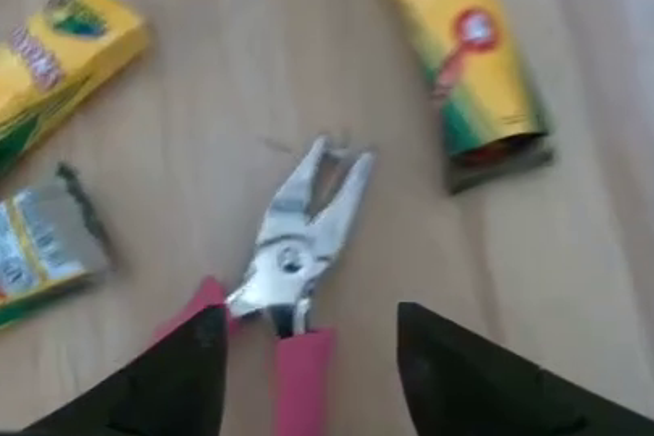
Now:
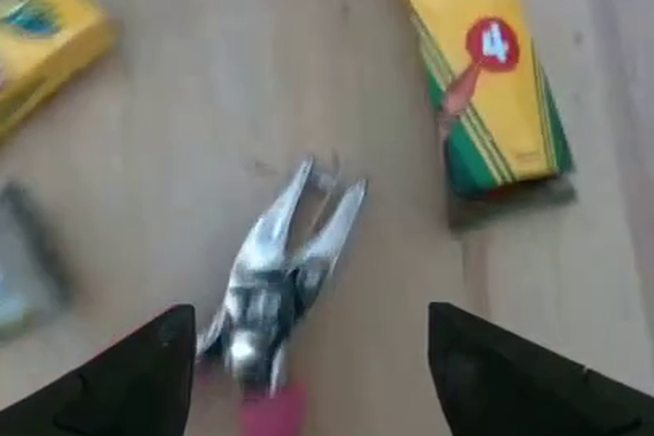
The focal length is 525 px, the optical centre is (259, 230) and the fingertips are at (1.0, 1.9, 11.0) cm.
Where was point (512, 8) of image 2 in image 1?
[491, 0]
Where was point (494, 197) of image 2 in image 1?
[484, 160]
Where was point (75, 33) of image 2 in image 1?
[118, 35]
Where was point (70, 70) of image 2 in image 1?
[113, 67]
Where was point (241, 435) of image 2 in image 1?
[274, 381]
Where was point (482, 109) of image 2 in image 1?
[468, 83]
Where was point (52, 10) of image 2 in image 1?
[99, 17]
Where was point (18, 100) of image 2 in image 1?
[69, 94]
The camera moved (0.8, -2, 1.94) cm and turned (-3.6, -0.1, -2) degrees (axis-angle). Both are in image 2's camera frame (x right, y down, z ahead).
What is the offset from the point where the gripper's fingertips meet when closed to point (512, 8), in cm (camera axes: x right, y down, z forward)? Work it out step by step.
In image 1: (491, 0)
Lens distortion: small
With the camera's turn undone = (491, 0) rotated by (3.6, 0.1, 2) degrees = (508, -32)
Shift in y = -32 − 8 = -40 px
Pixels from centre = -32 − 230 = -262 px
Depth = (focal length × move down − pixels from centre × move ahead) / shift = (525 × (-2) − (-262) × 1.94) / (-40) = (-1050 − (-508.28)) / (-40) = -541.72 / (-40) = 13.5 cm
Right of the camera = (x − centre x) × depth / focal length = (512 − 259) × 13.5 / 525 = 6.5 cm
Down from the camera = (y − centre y) × depth / focal length = (8 − 230) × 13.5 / 525 = -5.7 cm
From the fingertips = (right, down, depth) − fingertips = (6.5, -5.7, 13.5) − (1.0, 1.9, 11.0) = (5.5, -7.6, 2.5) cm
Between the fingers? no
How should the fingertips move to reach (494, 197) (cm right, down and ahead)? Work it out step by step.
In image 1: (484, 160)
Lens distortion: small
With the camera's turn undone = (484, 160) rotated by (3.6, 0.1, 2) degrees = (490, 134)
Shift in y = 134 − 197 = -63 px
Pixels from centre = 134 − 230 = -96 px
Depth = (focal length × move down − pixels from centre × move ahead) / shift = (525 × (-2) − (-96) × 1.94) / (-63) = (-1050 − (-186.24)) / (-63) = -863.76 / (-63) = 13.7 cm
Right of the camera = (x − centre x) × depth / focal length = (494 − 259) × 13.7 / 525 = 6.1 cm
Down from the camera = (y − centre y) × depth / focal length = (197 − 230) × 13.7 / 525 = -0.9 cm
From the fingertips = (right, down, depth) − fingertips = (6.1, -0.9, 13.7) − (1.0, 1.9, 11.0) = (5.1, -2.8, 2.7) cm
Between the fingers? no
